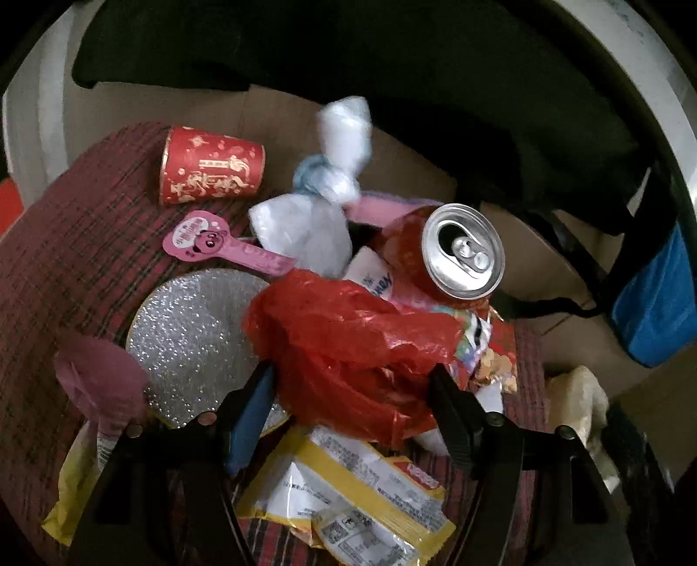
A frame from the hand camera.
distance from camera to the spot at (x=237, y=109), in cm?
19.3cm
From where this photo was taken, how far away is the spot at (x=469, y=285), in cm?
12.8cm
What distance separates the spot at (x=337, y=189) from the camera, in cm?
18.2cm
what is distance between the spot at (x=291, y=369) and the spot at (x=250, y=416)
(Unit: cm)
2.7cm
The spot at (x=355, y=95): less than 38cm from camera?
Yes
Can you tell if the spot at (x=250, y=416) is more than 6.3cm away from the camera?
Yes
